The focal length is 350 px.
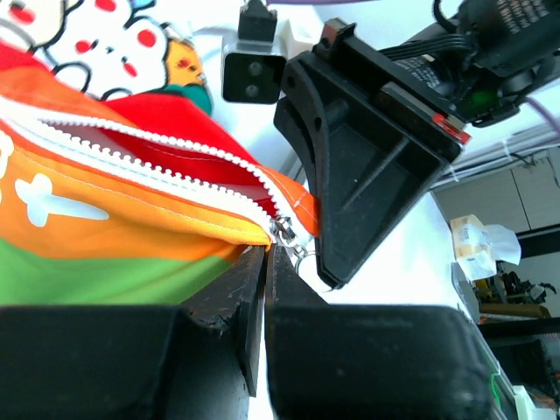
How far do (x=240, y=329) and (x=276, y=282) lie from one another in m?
0.028

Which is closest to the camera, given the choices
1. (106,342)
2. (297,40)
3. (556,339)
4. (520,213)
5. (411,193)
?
(106,342)

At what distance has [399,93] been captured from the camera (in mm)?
170

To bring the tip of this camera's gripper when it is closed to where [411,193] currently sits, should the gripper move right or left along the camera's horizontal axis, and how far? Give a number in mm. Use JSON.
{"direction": "right", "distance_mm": 70}

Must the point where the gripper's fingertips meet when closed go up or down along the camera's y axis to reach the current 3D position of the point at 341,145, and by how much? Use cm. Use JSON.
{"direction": "up", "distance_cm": 5.1}

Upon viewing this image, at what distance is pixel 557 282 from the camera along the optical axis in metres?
4.128

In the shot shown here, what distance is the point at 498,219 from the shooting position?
11.482 ft

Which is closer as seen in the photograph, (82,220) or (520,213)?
(82,220)

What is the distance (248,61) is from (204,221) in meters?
0.135

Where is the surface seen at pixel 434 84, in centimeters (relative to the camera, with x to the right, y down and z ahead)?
(9.1, -7.6, 20.0)

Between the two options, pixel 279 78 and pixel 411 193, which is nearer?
pixel 411 193

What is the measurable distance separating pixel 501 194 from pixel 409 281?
3723mm

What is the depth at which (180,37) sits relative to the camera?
0.799 feet

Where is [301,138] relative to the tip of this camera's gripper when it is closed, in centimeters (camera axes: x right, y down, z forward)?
(1.9, -6.0, 5.2)

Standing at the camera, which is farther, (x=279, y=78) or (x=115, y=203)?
(x=279, y=78)

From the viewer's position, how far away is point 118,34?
0.221 metres

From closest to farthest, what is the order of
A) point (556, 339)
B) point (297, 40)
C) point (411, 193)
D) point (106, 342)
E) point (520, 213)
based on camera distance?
point (106, 342)
point (411, 193)
point (297, 40)
point (520, 213)
point (556, 339)

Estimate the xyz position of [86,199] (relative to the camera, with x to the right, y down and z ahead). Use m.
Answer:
(-0.069, -0.005, 0.121)

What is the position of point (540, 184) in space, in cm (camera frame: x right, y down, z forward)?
(266.0, -29.8, 347.3)

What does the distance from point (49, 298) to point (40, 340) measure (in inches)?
4.77

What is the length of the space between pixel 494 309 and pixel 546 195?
5.786ft

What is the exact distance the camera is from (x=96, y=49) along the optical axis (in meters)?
0.216

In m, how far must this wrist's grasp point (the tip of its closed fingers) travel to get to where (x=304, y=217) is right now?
0.023

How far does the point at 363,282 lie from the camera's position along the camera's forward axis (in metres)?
0.446

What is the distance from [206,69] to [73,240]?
0.253 metres

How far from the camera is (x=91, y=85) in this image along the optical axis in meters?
0.213

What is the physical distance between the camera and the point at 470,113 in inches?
10.28
